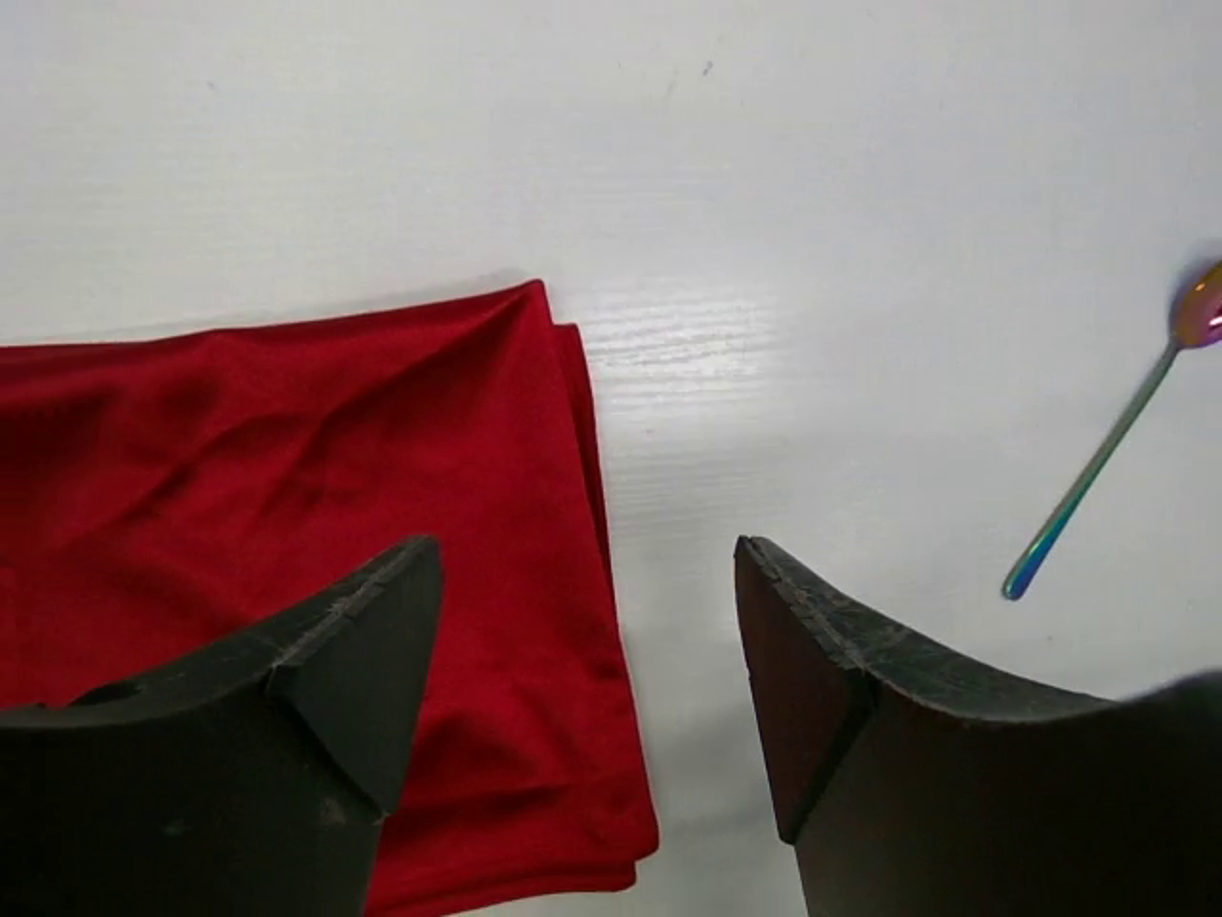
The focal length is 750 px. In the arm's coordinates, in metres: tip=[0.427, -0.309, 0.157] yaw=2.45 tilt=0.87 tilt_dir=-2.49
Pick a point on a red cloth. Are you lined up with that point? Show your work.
Red cloth: pixel (197, 478)
Spot straight below the gripper: (507, 494)
Error right in the picture: about -0.108 m
Error up in the picture: about 0.008 m
Picture right, in the arm's axes = (cos(yaw), sin(yaw)) = (cos(2.45), sin(2.45)) = (-0.770, 0.638)
Picture up, in the arm's axes = (-sin(yaw), cos(yaw)) = (-0.638, -0.770)
Move = error right * picture right + error up * picture up = -0.108 * (-0.770, 0.638) + 0.008 * (-0.638, -0.770) = (0.078, -0.075) m
New position = tip + move = (0.427, -0.309) + (0.078, -0.075) = (0.505, -0.384) m
Length of the move = sqrt(0.078^2 + (-0.075)^2) = 0.108 m
Lined up (within 0.02 m)? 0.108 >= 0.02, so no
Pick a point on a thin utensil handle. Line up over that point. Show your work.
Thin utensil handle: pixel (1028, 562)
Spot straight below the gripper: (507, 494)
Error right in the picture: about 0.246 m
Error up in the picture: about -0.040 m
Picture right, in the arm's axes = (cos(yaw), sin(yaw)) = (cos(2.45), sin(2.45)) = (-0.770, 0.638)
Picture up, in the arm's axes = (-sin(yaw), cos(yaw)) = (-0.638, -0.770)
Move = error right * picture right + error up * picture up = 0.246 * (-0.770, 0.638) + (-0.040) * (-0.638, -0.770) = (-0.164, 0.188) m
New position = tip + move = (0.427, -0.309) + (-0.164, 0.188) = (0.263, -0.121) m
Length of the move = sqrt((-0.164)^2 + 0.188^2) = 0.249 m
Lined up to begin with (within 0.02 m)? 0.249 >= 0.02, so no
